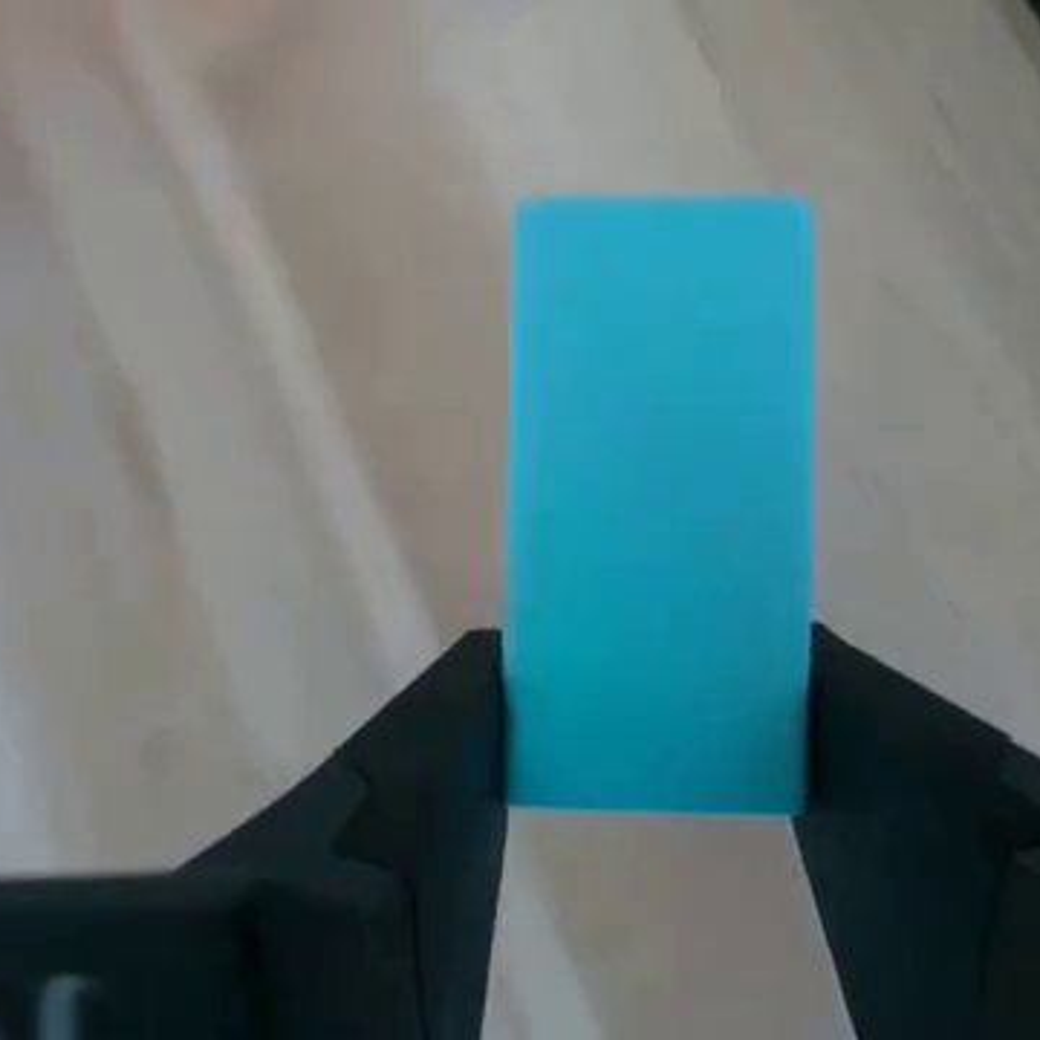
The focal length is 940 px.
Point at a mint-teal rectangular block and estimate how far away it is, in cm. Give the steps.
Position in the image: (660, 307)
Edge pixels: (656, 809), (663, 199)
Span in the image = √((663 - 656)² + (809 - 199)²) = 610 px
Real span ≈ 6.2 cm
Depth = focal length · real span / span in the image = 940 · 6.2 / 610 = 9.6 cm
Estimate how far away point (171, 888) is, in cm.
3.4
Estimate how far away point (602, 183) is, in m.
0.18
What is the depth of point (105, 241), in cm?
20.5
